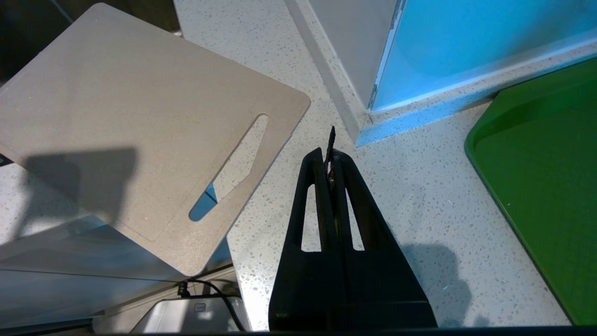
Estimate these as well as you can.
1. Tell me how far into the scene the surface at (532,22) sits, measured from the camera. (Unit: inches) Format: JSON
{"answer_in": 10.4}
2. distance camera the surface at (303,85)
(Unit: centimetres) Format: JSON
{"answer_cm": 40.8}
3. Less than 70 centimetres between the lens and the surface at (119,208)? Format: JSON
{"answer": true}
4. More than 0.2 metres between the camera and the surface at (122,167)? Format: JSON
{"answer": true}
